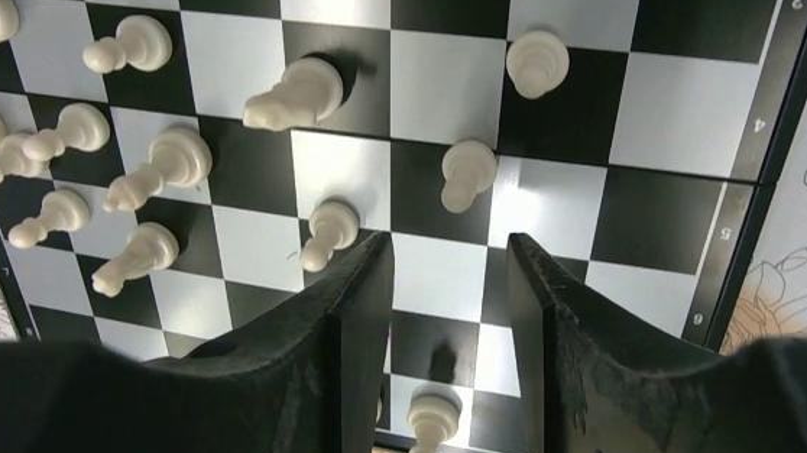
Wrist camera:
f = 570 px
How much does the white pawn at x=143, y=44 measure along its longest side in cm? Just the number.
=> 2.1
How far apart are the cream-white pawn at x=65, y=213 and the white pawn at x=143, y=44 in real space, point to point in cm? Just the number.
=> 7.9
